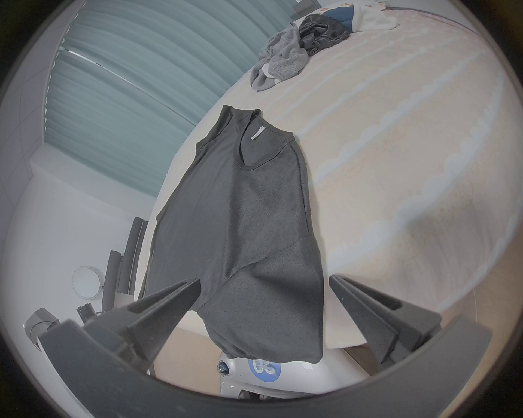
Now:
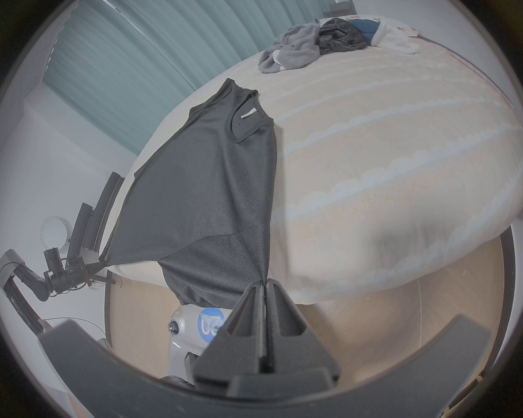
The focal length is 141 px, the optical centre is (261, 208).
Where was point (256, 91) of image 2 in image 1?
[258, 110]
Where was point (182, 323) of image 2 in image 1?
[231, 363]
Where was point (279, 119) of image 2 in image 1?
[298, 134]
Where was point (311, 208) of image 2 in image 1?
[375, 244]
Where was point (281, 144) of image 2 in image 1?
[312, 166]
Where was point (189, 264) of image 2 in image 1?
[239, 325]
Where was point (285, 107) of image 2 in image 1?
[299, 120]
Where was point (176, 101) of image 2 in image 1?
[181, 139]
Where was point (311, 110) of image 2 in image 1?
[331, 117]
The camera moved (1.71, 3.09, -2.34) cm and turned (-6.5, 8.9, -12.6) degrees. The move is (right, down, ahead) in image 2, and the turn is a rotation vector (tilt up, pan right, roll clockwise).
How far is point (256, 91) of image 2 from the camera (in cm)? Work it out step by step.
In image 1: (258, 110)
Lens distortion: too large to triangulate
Depth by eye ~ 26.5 cm
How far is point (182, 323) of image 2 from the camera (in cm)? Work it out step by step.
In image 1: (231, 363)
Lens distortion: too large to triangulate
Depth by eye ~ 29.8 cm
